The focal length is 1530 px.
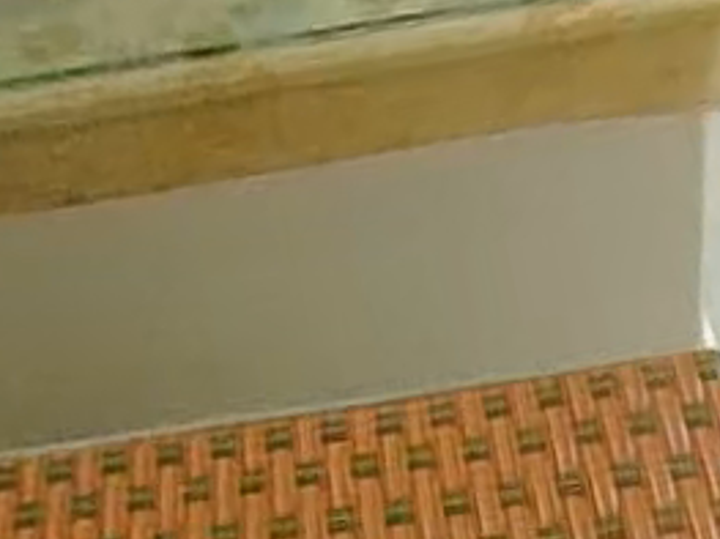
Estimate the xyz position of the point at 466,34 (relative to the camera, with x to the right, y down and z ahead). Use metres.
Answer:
(0.075, -0.166, 1.075)

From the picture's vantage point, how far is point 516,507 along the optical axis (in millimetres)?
793

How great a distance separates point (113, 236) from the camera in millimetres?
1346

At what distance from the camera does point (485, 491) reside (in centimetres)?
80.4

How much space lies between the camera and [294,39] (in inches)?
42.36

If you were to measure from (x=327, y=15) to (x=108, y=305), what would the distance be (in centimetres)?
37.0

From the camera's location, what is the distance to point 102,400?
1.362 metres

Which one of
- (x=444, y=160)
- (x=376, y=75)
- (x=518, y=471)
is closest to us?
(x=518, y=471)

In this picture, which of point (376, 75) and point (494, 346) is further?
point (494, 346)

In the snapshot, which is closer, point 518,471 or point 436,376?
point 518,471

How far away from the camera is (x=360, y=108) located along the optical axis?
3.522 feet

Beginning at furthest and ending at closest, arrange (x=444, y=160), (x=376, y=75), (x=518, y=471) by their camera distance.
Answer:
(x=444, y=160), (x=376, y=75), (x=518, y=471)

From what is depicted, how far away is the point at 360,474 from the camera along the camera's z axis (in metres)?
0.819

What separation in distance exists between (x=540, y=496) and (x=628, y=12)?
415mm

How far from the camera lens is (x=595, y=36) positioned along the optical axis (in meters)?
1.074

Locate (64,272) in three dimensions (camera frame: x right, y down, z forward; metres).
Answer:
(-0.253, 0.002, 1.339)

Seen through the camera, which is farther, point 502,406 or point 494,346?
point 494,346

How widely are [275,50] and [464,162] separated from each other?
31.7cm

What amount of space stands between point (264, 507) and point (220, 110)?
374 millimetres

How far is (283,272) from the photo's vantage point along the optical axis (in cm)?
137.8

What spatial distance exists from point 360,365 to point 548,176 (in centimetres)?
23.9

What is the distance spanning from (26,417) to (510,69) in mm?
538

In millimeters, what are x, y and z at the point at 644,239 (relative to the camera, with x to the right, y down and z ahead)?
(248, -26, 1324)
